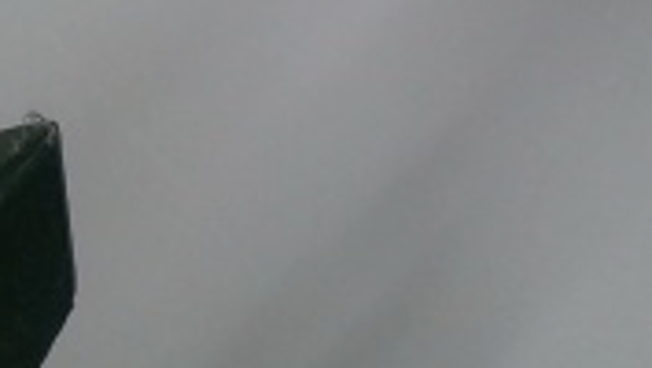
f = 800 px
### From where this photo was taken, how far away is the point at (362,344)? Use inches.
6.9 in.

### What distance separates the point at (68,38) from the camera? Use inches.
8.5 in.

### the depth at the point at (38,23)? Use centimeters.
22.0 cm.

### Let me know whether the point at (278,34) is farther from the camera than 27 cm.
No.

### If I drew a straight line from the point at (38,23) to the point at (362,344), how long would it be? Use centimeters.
12.7 cm.

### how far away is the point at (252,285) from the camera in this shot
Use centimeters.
18.2 cm.

